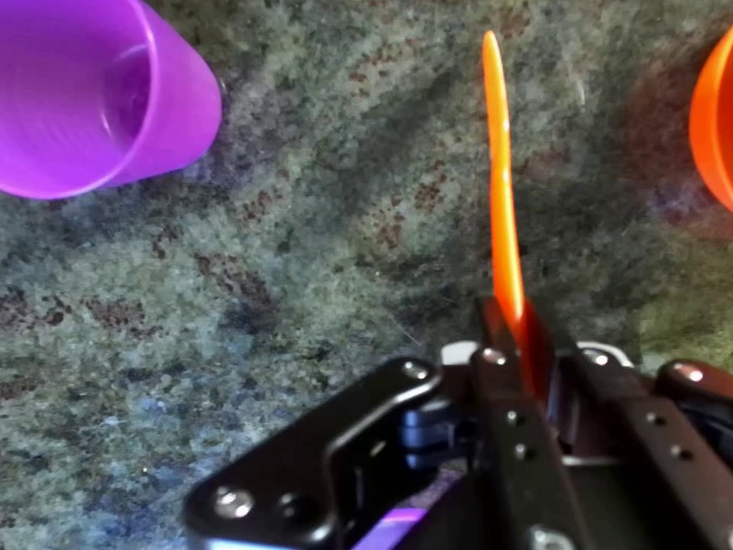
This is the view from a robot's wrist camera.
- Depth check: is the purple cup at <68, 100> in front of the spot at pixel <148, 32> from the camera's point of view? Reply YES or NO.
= NO
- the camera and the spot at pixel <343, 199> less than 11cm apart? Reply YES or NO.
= NO
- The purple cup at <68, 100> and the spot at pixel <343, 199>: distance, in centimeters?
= 11.9
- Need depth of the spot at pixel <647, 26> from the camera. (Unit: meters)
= 0.233
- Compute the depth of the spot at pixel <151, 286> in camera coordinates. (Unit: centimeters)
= 27.6
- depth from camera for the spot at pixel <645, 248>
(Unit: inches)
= 9.8
